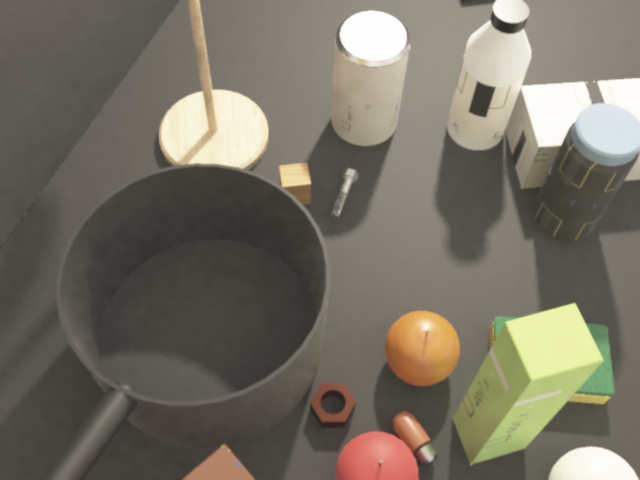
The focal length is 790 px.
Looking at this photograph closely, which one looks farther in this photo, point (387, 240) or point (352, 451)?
point (387, 240)

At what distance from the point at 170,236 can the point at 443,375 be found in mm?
267

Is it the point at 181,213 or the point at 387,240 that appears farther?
the point at 387,240

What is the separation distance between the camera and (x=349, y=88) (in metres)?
0.714

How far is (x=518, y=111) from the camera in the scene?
2.469 feet

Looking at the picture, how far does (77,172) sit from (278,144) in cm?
19.6

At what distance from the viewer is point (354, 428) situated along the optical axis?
64.1 centimetres

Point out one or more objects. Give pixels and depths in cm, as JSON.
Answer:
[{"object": "bottle", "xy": [490, 77], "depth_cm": 69.4}, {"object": "bolt", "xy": [348, 180], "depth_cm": 75.0}]

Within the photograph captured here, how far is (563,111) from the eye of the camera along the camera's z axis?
2.379ft

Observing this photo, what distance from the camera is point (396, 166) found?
77.2cm

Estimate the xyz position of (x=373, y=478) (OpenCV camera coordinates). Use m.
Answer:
(0.038, 0.171, 0.566)

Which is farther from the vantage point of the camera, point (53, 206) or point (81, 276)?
point (53, 206)

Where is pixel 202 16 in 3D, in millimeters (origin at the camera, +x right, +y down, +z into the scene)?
(-130, -246, 868)

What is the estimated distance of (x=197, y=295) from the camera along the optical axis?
693 mm

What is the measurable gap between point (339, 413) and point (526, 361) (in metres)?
0.206

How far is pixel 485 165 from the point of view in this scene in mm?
775

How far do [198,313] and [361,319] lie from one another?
142mm

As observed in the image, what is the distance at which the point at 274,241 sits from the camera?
0.693 metres
